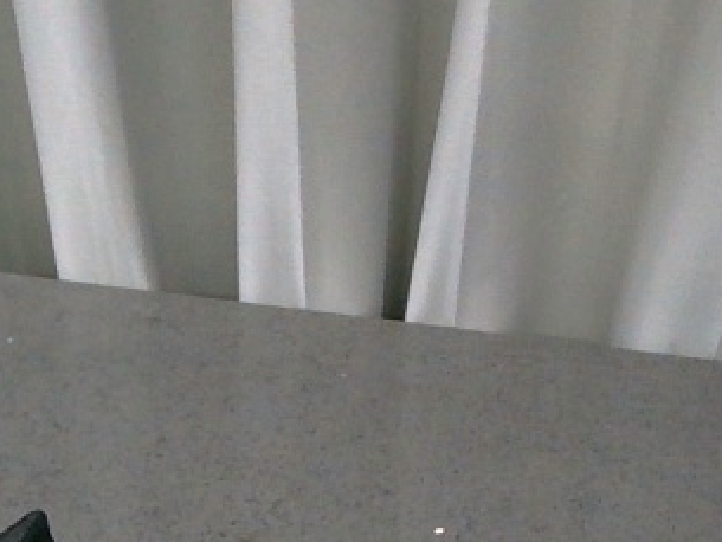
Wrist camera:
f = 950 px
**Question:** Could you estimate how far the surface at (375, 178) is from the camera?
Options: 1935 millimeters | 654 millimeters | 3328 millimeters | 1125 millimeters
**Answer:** 654 millimeters

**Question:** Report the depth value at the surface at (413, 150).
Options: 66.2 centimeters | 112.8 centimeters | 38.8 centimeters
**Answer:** 66.2 centimeters

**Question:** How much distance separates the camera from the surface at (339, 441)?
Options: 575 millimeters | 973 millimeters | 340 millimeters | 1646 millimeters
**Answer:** 575 millimeters

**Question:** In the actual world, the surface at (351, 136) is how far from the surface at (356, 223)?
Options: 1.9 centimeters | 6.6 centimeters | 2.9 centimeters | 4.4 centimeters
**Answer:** 6.6 centimeters

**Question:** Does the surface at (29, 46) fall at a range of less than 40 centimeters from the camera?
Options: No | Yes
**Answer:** No

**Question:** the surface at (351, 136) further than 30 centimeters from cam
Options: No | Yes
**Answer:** Yes

